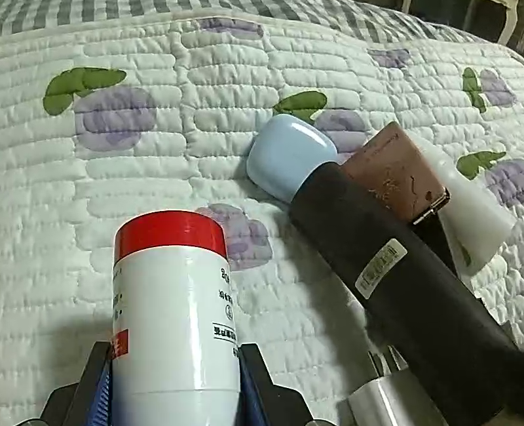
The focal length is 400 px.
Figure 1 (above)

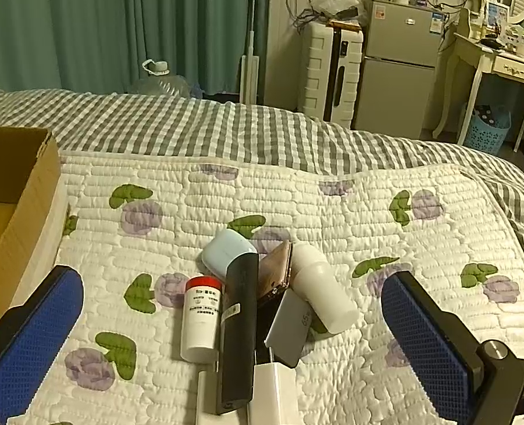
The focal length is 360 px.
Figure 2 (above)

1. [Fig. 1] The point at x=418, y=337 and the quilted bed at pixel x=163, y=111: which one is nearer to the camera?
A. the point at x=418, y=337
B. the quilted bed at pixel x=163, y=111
A. the point at x=418, y=337
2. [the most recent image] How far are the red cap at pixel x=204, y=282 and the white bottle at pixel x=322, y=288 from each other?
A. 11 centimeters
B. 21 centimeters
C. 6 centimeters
A. 11 centimeters
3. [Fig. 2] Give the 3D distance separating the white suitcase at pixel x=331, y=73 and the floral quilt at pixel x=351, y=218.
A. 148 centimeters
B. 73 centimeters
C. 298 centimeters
A. 148 centimeters
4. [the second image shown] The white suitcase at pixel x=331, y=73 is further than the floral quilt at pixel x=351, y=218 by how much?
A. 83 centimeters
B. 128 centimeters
B. 128 centimeters
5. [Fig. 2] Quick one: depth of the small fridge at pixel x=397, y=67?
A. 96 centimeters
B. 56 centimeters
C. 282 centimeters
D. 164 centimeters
D. 164 centimeters
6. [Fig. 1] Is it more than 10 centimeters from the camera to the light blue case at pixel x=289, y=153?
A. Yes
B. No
A. Yes
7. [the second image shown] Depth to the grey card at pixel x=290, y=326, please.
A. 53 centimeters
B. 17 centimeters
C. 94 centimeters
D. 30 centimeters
D. 30 centimeters
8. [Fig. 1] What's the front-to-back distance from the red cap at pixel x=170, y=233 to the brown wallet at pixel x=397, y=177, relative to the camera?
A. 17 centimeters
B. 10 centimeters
B. 10 centimeters
